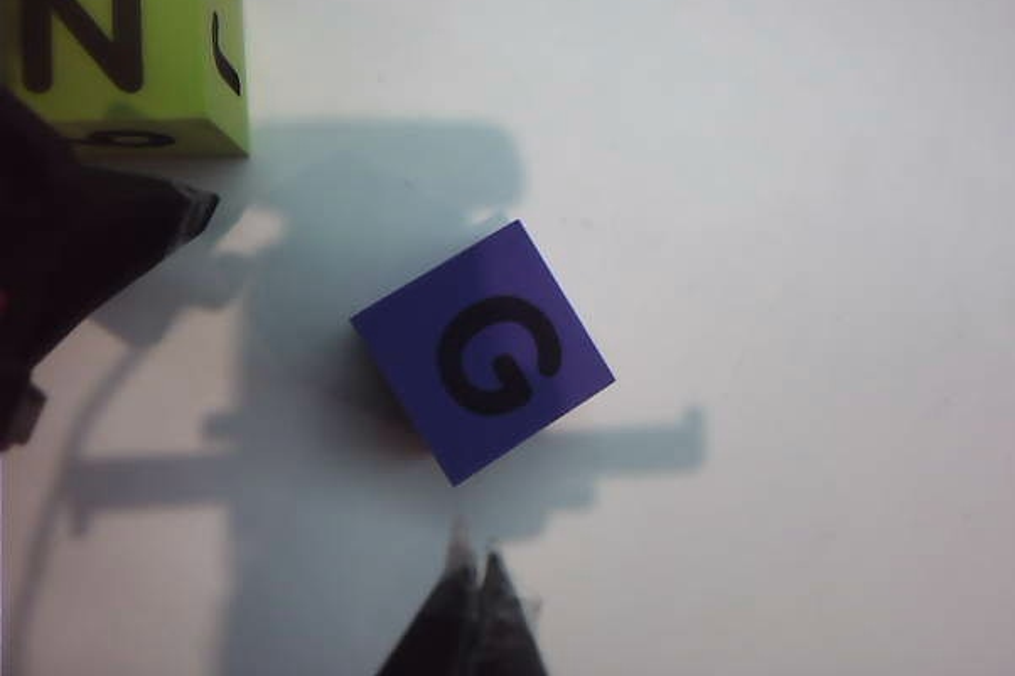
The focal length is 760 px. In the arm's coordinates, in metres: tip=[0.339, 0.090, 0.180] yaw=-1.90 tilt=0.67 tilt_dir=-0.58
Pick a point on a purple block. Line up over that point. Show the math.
Purple block: at (481, 346)
Going straight down, the gripper lands at: (440, 450)
Offset right in the picture ≈ 0.009 m
Offset up in the picture ≈ 0.026 m
Picture right, in the arm's axes = (cos(yaw), sin(yaw)) = (cos(-1.90), sin(-1.90)) = (-0.323, -0.946)
Picture up, in the arm's axes = (-sin(yaw), cos(yaw)) = (0.946, -0.323)
Move = offset right · picture right + offset up · picture up = 0.009 · (-0.323, -0.946) + 0.026 · (0.946, -0.323) = (0.022, -0.017) m
Goal = tip + move = (0.339, 0.090) + (0.022, -0.017) = (0.361, 0.073) m
Length of the move = √(0.022² + (-0.017)²) = 0.028 m
Lined up to begin with (within 0.02 m)? 0.028 ≥ 0.02, so no
